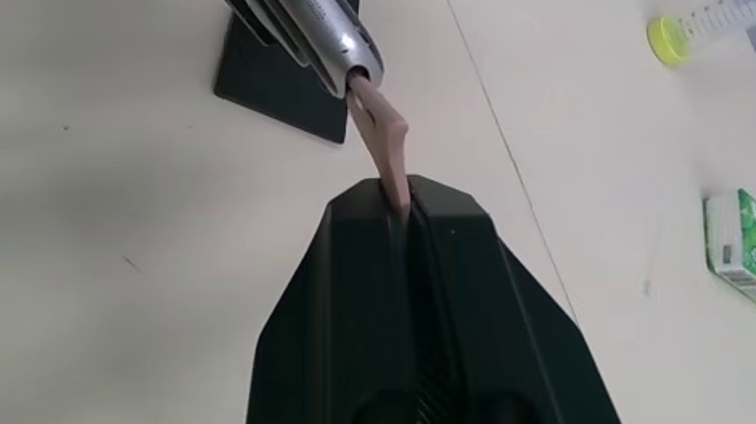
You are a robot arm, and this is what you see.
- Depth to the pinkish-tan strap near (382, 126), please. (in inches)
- 3.3 in
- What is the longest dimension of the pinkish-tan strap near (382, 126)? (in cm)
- 1.8 cm
